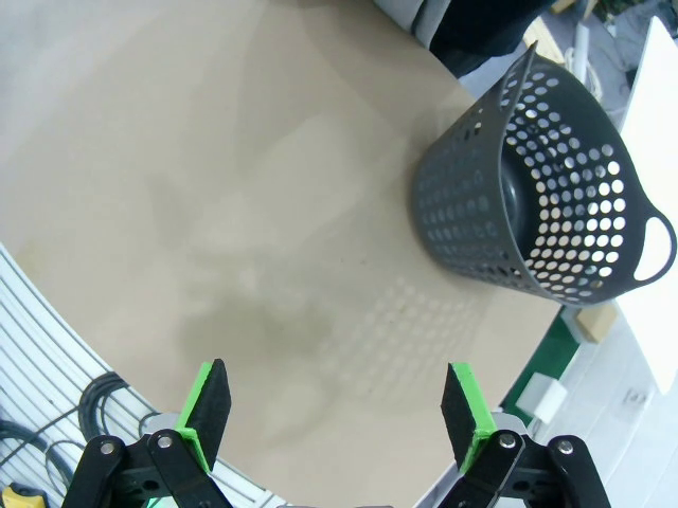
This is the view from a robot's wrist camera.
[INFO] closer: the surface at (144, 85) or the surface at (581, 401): surface at (144, 85)
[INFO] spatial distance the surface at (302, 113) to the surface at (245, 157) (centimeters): 8.9
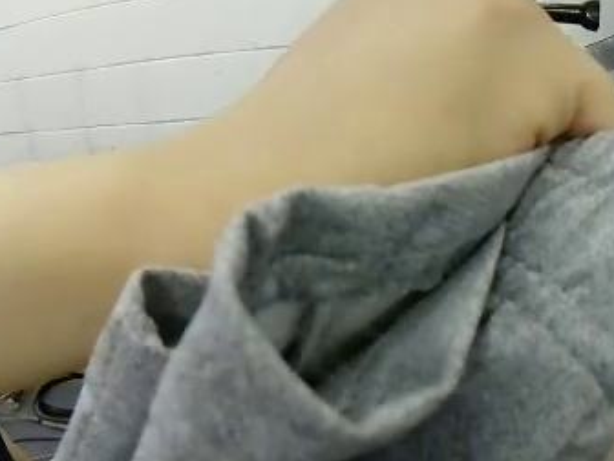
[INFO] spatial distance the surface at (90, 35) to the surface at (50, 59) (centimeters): 18.6
